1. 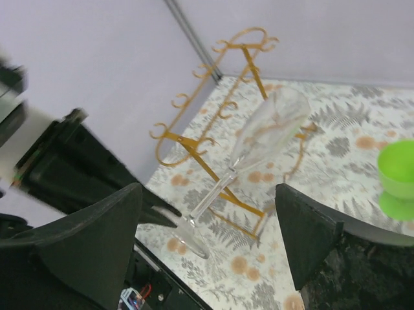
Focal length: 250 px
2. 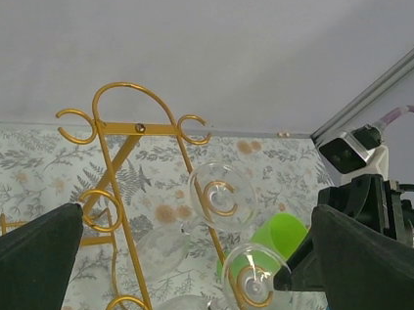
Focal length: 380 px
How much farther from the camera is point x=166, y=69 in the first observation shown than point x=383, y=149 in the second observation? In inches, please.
22.4

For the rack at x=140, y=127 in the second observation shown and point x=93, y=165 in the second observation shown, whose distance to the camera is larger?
point x=93, y=165 in the second observation shown

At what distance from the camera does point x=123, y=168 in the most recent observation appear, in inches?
27.9

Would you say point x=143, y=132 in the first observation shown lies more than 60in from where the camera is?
No

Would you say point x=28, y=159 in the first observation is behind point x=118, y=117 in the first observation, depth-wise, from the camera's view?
No

